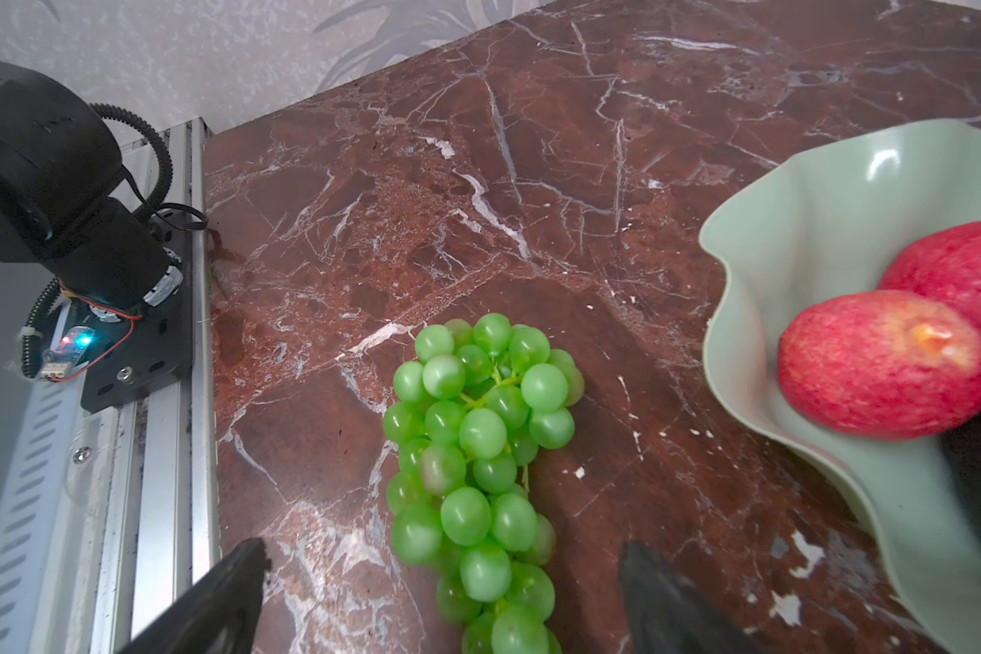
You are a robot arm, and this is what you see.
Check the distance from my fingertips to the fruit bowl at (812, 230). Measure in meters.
0.227 meters, roughly.

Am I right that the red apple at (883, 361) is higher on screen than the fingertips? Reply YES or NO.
YES.

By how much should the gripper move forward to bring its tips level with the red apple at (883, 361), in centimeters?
6.0 centimeters from the fingertips.

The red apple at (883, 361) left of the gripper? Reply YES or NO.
NO

